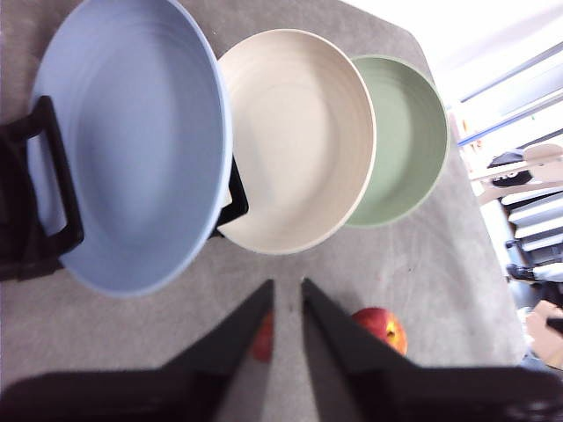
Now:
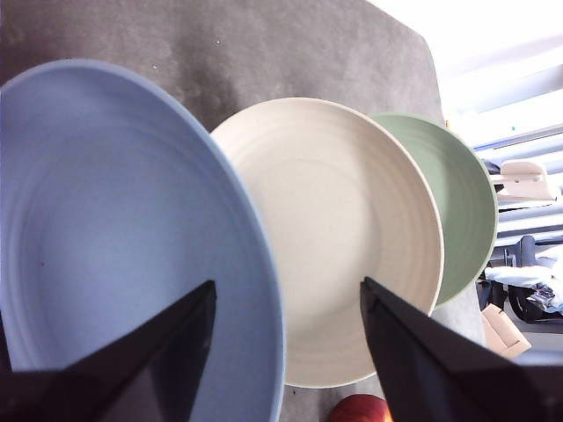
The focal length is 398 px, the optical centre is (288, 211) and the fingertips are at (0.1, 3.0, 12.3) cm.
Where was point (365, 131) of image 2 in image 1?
[320, 50]
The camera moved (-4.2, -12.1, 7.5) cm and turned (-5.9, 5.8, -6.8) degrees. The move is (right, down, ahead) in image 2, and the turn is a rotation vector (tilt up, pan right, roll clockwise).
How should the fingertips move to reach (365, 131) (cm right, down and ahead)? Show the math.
In image 1: (320, 50)
Lens distortion: small
Without the rotation = (320, 50) rotated by (5.9, -5.8, 6.8) degrees = (302, 4)
Shift in y = 4 − 131 = -127 px
Pixels from centre = 4 − 211 = -207 px
Depth = (focal length × move down − pixels from centre × move ahead) / shift = (398 × (-12.1) − (-207) × 7.5) / (-127) = (-4815.8 − (-1552.5)) / (-127) = -3263.3 / (-127) = 25.7 cm
Right of the camera = (x − centre x) × depth / focal length = (365 − 288) × 25.7 / 398 = 5.0 cm
Down from the camera = (y − centre y) × depth / focal length = (131 − 211) × 25.7 / 398 = -5.2 cm
Offset = (right, down, depth) − fingertips = (5.0, -5.2, 25.7) − (0.1, 3.0, 12.3) = (4.9, -8.2, 13.4) cm
Would closing now pinch that exact spot? no
